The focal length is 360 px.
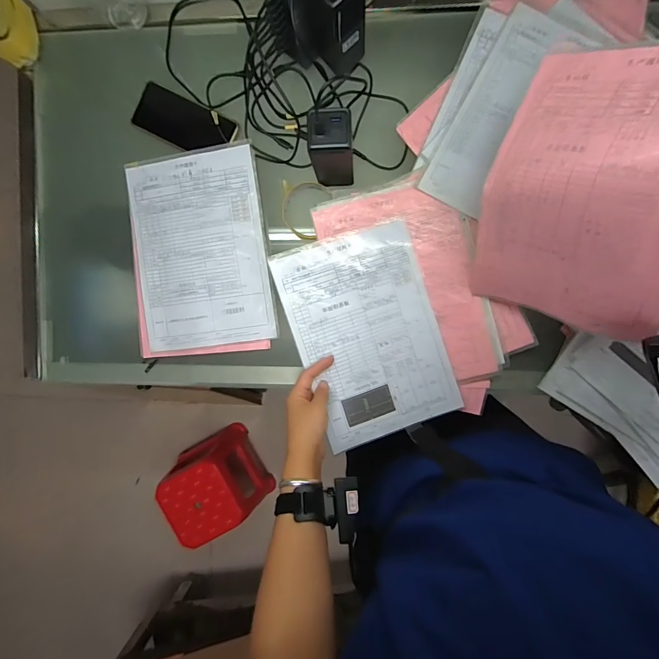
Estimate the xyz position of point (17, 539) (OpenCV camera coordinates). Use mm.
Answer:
(-1523, 1028, 1788)

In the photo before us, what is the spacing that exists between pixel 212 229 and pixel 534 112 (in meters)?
0.455

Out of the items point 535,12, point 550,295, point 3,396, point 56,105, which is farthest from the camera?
point 3,396

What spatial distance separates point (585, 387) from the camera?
1.720ft

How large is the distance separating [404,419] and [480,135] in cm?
43.5

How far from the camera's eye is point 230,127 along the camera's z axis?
0.553 meters

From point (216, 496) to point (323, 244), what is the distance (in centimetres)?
96.5

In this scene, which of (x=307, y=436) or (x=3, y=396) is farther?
(x=3, y=396)

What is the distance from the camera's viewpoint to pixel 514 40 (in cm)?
50.1

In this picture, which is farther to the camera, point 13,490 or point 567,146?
point 13,490

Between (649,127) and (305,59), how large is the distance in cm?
46.0

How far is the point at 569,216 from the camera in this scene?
0.376 metres

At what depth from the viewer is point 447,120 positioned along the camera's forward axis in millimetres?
518

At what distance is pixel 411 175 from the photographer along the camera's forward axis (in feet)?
1.750

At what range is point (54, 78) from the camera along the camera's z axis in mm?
594

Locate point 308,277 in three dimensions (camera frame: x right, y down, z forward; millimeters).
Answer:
(-31, -78, 532)

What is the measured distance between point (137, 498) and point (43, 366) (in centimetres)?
166.8

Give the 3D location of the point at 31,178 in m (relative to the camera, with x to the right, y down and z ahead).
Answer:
(-0.498, -0.253, 0.603)

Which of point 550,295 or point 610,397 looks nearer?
point 550,295

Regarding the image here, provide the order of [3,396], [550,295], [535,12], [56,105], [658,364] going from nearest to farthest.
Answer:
[658,364]
[550,295]
[535,12]
[56,105]
[3,396]

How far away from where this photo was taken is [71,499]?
1.894 meters

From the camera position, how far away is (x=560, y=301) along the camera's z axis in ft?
1.444

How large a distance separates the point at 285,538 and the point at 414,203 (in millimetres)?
470
